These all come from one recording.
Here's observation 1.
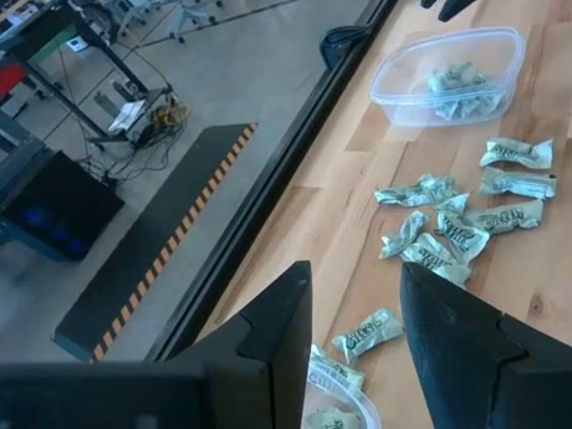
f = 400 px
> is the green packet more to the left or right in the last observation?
Right.
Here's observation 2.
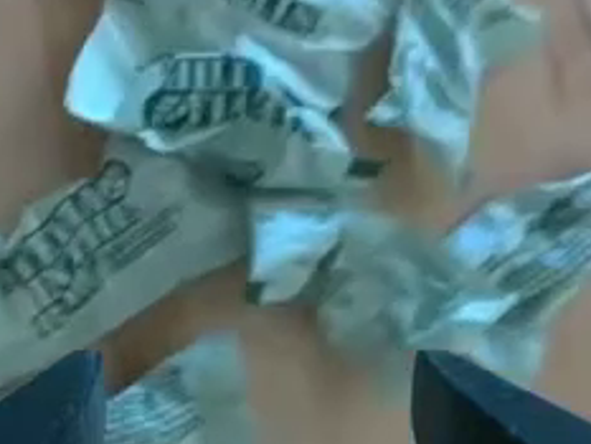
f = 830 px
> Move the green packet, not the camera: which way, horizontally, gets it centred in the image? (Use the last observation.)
Right.
